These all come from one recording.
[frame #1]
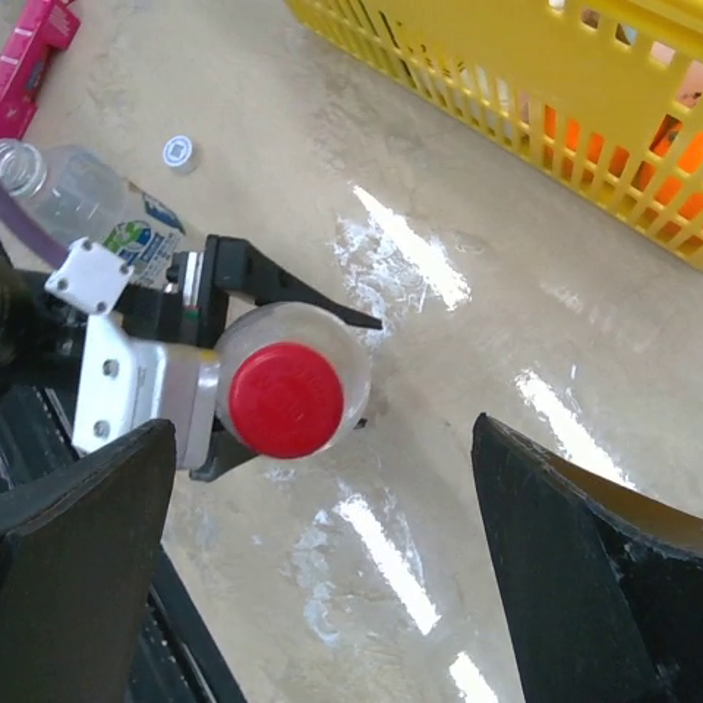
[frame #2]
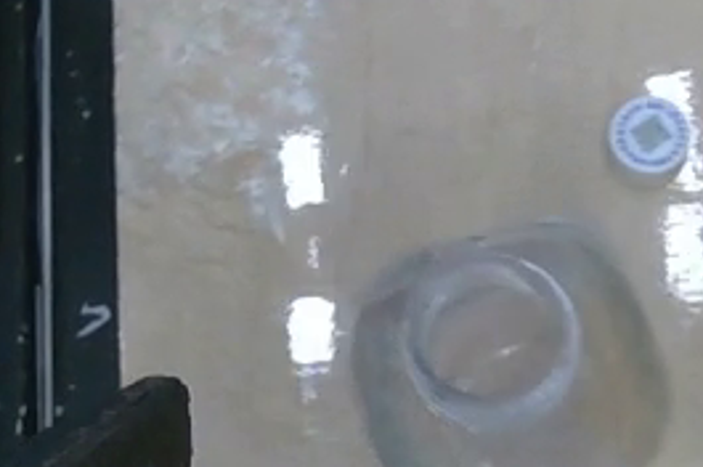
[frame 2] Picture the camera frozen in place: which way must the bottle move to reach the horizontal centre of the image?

left

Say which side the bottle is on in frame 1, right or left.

left

